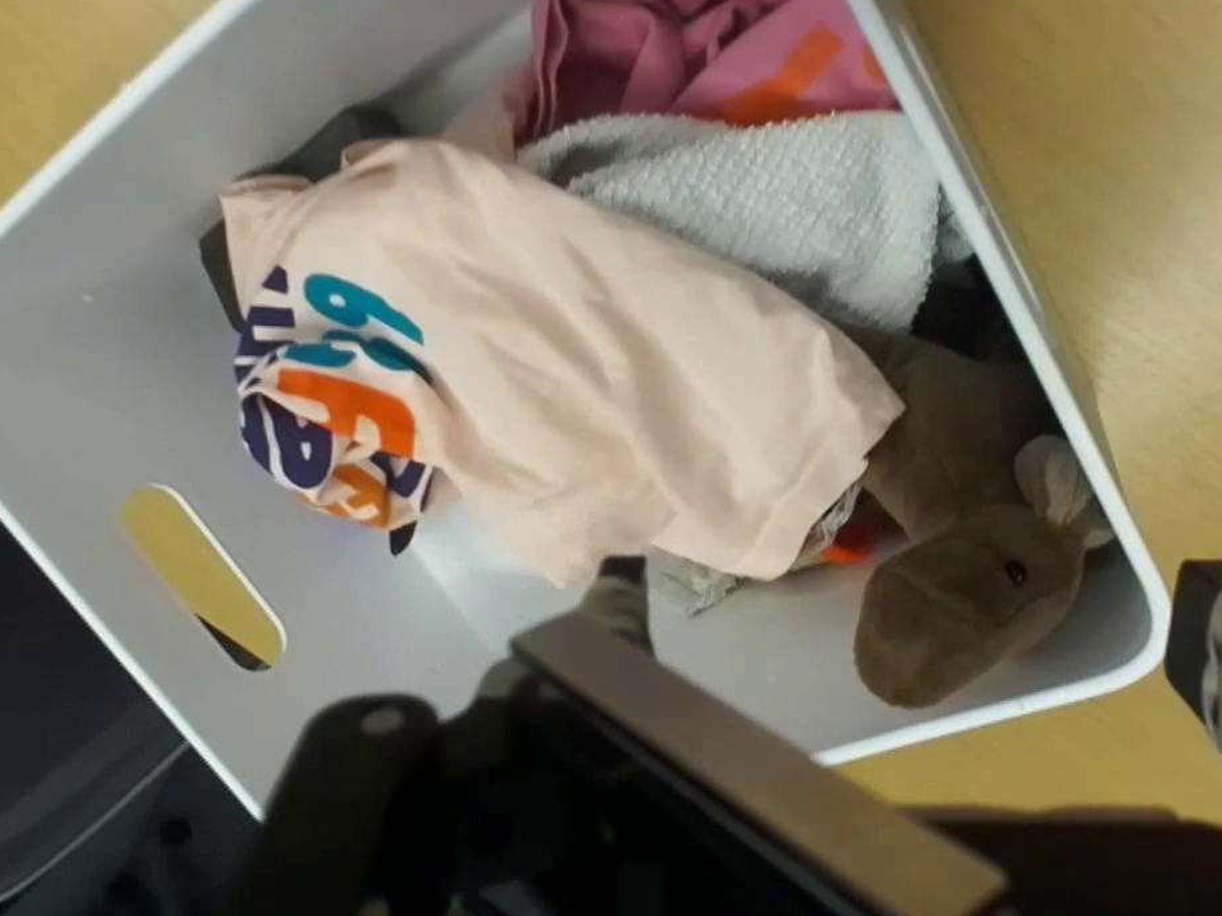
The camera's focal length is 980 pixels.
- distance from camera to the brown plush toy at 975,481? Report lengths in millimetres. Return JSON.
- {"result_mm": 304}
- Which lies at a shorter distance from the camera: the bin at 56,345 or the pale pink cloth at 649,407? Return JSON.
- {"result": "pale pink cloth"}
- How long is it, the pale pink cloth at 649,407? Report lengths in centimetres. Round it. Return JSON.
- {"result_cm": 28}
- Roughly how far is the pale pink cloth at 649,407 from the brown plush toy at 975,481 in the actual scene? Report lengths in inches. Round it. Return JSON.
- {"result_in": 5}
